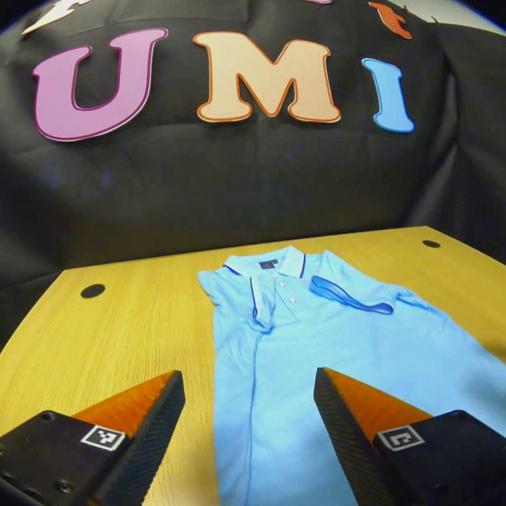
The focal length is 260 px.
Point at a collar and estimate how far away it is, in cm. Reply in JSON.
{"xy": [243, 265], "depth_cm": 52.4}
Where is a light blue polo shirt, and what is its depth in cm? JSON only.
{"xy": [308, 316], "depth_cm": 35.4}
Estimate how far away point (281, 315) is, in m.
0.361
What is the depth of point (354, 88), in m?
0.454
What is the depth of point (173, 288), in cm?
46.5
